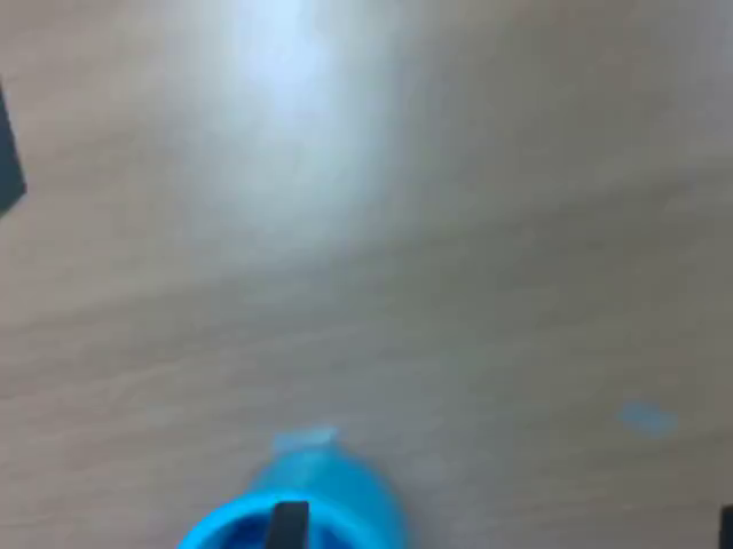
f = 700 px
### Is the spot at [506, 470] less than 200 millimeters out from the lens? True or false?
false

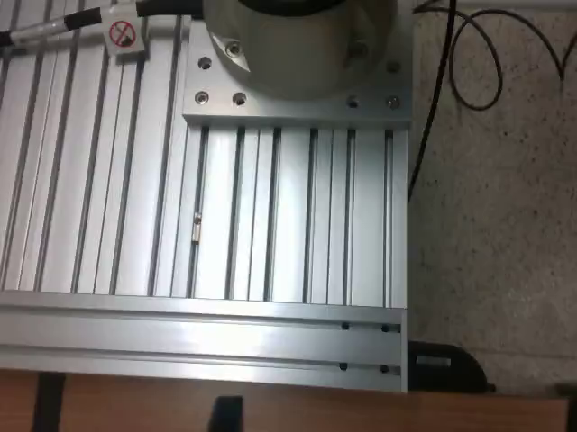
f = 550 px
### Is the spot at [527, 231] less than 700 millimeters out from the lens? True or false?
false

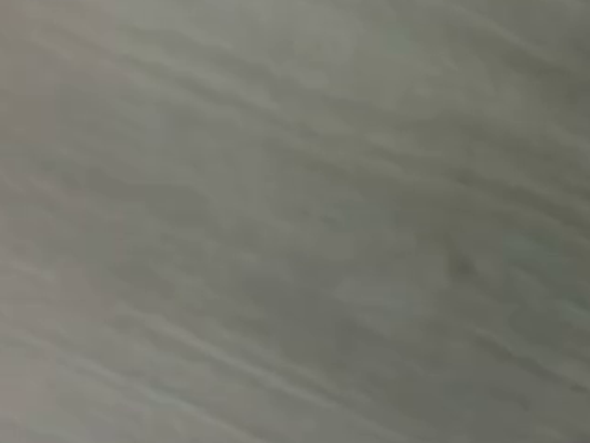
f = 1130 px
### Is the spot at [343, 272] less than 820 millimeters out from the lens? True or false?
true

